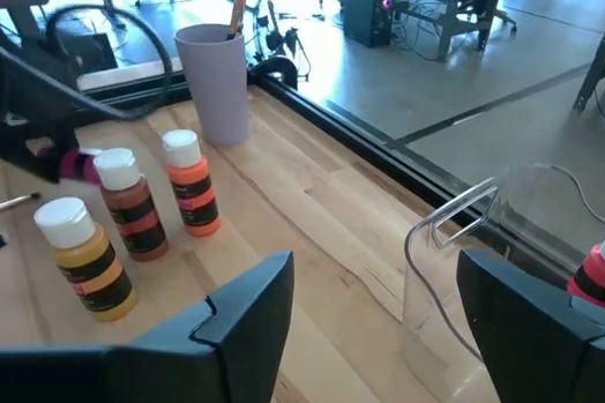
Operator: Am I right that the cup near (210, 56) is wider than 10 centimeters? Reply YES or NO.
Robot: NO.
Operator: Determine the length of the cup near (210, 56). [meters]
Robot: I'd say 0.145 meters.
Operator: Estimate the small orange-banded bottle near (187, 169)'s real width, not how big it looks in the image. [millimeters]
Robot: Looks like 32 millimeters.
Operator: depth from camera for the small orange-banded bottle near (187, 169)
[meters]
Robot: Its depth is about 0.314 meters.
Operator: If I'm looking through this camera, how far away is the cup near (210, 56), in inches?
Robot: 16.0 inches from the camera.
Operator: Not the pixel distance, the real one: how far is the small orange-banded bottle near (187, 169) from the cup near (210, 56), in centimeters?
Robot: Looks like 16.2 centimeters.
